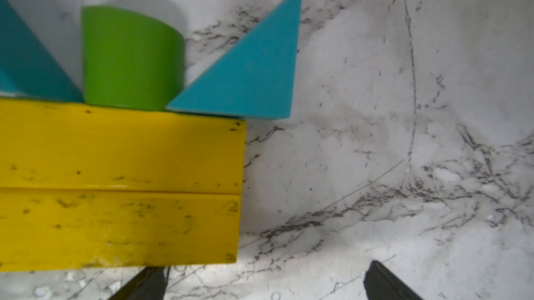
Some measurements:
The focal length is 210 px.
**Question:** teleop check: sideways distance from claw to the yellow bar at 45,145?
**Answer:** The TCP must translate sideways to align with the yellow bar at 45,145, by 7.7 cm to the left.

